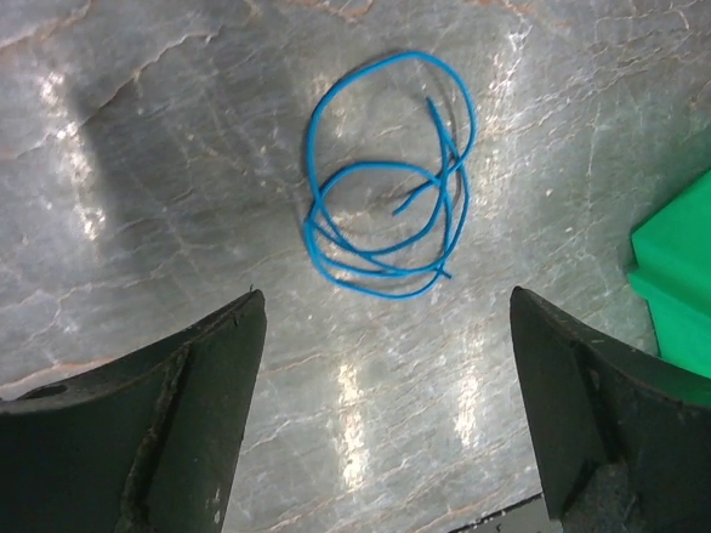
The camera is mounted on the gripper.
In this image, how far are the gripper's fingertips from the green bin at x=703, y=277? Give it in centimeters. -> about 14.8 cm
